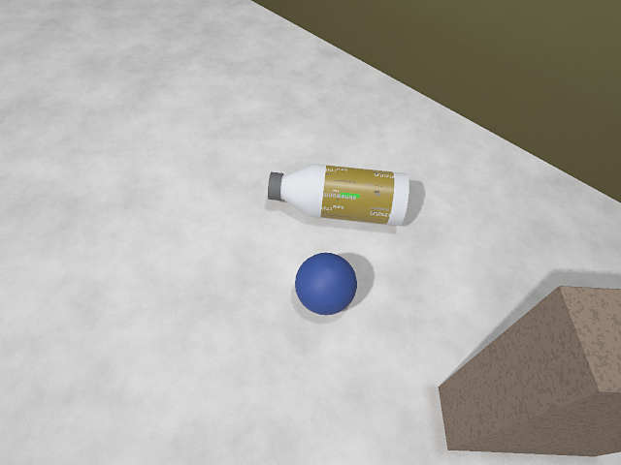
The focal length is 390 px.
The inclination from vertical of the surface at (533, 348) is 0°.
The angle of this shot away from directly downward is 36°.
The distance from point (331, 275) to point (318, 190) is 10.2 centimeters.
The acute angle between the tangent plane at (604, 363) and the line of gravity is 90°.
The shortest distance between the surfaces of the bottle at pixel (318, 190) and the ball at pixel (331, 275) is 5.6 centimeters.
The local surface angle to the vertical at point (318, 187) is 55°.
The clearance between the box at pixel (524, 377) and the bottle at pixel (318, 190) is 15.9 centimeters.
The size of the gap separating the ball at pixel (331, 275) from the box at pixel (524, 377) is 9.9 centimeters.
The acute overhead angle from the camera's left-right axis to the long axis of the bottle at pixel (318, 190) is 6°.
